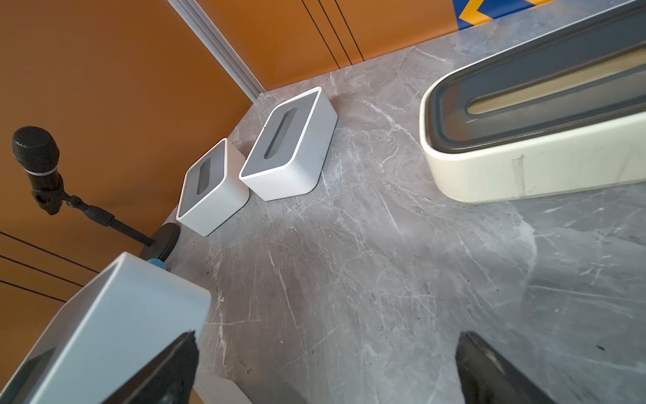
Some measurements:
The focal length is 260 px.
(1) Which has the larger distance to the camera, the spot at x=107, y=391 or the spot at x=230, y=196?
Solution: The spot at x=230, y=196.
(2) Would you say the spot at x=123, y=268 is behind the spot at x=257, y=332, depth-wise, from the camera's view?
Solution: No.
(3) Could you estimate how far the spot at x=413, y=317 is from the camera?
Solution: 231 mm.
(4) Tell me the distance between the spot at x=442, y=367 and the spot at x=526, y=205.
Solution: 147 mm.
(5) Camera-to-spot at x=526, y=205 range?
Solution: 230 mm.
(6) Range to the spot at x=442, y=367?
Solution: 200 mm.
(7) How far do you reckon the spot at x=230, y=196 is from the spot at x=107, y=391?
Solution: 372 mm.
